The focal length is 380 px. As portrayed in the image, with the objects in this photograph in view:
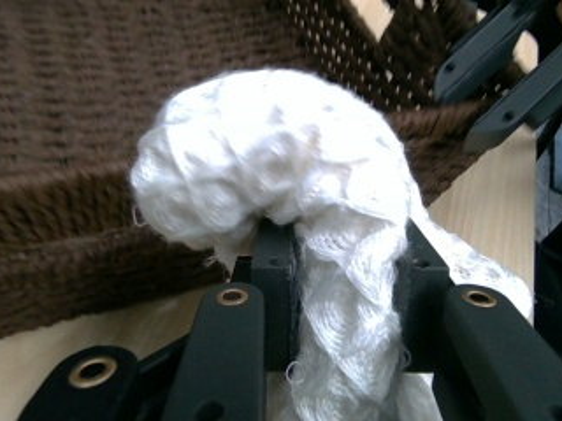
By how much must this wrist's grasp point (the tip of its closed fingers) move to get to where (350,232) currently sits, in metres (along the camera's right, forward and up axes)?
(-0.001, -0.039, 0.003)

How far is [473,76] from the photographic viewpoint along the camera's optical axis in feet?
0.479

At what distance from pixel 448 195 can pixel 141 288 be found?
20.8 cm

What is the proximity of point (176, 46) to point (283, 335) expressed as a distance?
0.271 metres

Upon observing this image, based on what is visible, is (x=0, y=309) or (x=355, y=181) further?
(x=0, y=309)

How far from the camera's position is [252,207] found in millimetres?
83

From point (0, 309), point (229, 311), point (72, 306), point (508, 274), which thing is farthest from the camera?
point (72, 306)

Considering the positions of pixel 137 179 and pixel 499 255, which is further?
pixel 499 255

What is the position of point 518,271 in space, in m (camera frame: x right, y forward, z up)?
(0.158, 0.244, -0.040)

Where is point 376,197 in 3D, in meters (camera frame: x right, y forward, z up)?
(0.019, 0.074, 0.003)

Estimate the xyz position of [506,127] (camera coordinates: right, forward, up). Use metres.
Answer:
(0.078, 0.128, 0.029)

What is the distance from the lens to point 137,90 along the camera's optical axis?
0.263 meters

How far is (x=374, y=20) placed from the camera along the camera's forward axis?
1.190 ft

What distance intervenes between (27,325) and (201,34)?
0.232 meters

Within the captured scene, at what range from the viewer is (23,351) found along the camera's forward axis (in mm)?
180

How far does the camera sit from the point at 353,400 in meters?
0.071

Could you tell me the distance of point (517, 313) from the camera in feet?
0.207

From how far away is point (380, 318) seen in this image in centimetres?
7.1

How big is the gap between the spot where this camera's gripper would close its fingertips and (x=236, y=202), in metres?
0.041

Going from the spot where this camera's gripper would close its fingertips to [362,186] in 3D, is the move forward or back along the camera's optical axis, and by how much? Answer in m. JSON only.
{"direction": "back", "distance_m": 0.039}

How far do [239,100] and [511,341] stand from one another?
63 millimetres

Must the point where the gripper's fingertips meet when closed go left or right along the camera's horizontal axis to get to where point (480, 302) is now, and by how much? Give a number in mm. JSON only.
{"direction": "right", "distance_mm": 22}

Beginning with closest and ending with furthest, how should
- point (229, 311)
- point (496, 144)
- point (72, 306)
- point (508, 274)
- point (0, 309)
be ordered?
point (229, 311)
point (508, 274)
point (496, 144)
point (0, 309)
point (72, 306)

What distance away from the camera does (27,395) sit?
172 millimetres

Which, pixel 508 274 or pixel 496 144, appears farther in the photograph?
pixel 496 144

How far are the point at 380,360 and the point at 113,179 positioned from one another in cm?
7.8

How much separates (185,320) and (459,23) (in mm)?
207
